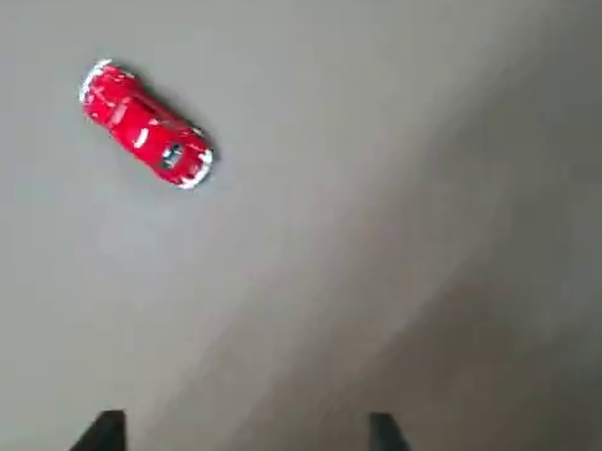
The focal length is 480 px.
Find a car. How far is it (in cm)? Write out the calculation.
Position in the image: (145, 124)
Edges: (87, 75), (206, 177)
Span in pixels = sqrt((206 - 87)^2 + (177 - 75)^2) = 157 px
True span: about 11.9 cm
Depth = focal length * true span / span in pixels = 480 * 11.9 / 157 = 36.4 cm
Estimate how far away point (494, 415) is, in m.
0.42
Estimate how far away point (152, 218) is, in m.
0.41
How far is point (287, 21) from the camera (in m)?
0.35
